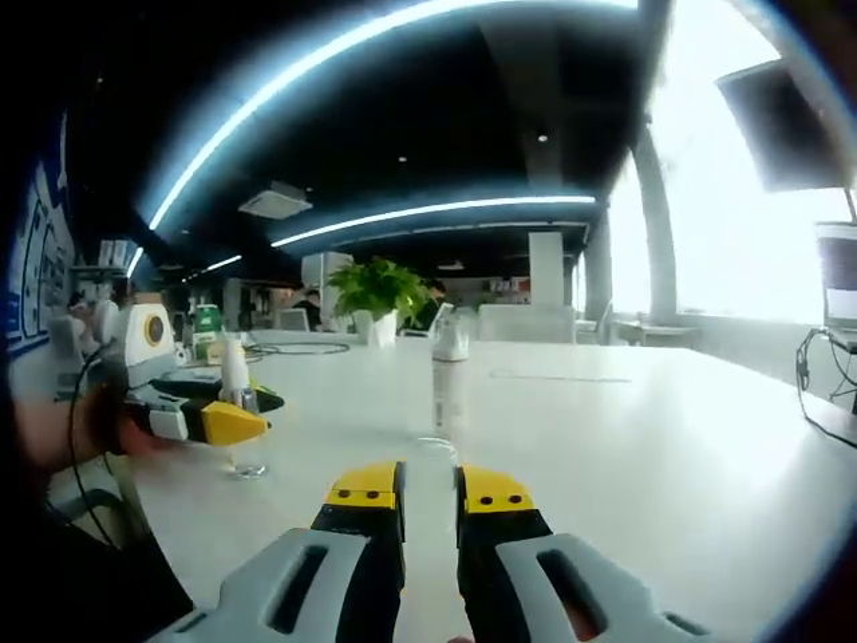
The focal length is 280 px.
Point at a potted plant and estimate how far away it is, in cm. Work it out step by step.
Location: (382, 294)
Opposite edges: (354, 319), (396, 265)
Span in pixels = √((396 - 354)² + (319 - 265)²) = 68 px
Physical span ≈ 24.2 cm
Distance from the camera = focal length · physical span / span in pixels = 280 · 24.2 / 68 = 99.6 cm
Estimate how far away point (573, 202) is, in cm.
388.5
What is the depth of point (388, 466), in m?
0.098
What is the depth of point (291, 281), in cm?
499.3
